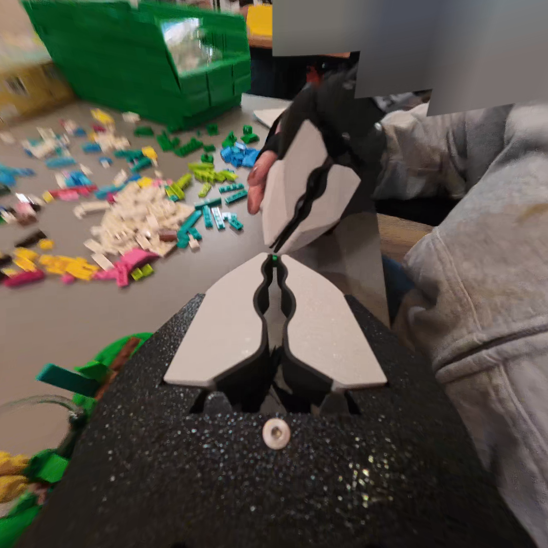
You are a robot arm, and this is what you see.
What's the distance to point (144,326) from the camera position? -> 17.6cm.
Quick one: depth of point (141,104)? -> 39.0cm.
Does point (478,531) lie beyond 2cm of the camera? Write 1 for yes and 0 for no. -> 1
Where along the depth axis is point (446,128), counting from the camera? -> 27.1cm.
